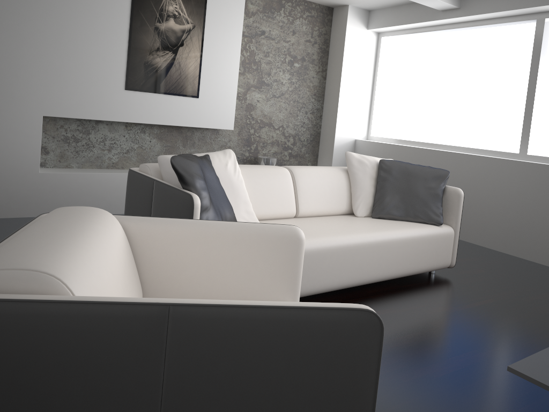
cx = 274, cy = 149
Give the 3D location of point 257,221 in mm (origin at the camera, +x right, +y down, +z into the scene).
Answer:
(-105, 451, 2941)

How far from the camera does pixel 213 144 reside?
5.25 metres

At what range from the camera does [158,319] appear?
3.08 feet

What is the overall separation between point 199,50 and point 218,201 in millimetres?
2596

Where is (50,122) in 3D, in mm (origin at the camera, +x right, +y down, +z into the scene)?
(-2043, -243, 4299)

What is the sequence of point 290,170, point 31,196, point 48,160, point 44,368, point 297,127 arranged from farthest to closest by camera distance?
1. point 297,127
2. point 48,160
3. point 31,196
4. point 290,170
5. point 44,368

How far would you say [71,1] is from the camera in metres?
4.03

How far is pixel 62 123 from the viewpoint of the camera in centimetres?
436

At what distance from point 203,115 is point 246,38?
1.11m

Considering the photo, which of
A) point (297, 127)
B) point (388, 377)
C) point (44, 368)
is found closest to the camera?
point (44, 368)

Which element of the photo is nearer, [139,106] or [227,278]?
[227,278]

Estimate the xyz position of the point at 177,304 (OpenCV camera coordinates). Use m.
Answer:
(-0.19, 0.31, 0.94)

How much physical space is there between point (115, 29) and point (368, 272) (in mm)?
3046

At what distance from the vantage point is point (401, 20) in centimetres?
553

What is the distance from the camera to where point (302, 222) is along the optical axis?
312 centimetres

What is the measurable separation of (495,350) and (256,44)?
4.00 metres

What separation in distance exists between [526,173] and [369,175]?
5.44ft

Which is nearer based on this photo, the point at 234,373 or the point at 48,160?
the point at 234,373

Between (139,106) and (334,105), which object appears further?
(334,105)

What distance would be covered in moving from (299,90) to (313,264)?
3480 mm

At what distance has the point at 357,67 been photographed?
19.6ft

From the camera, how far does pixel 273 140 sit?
5.70 meters

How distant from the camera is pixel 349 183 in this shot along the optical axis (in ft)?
11.9
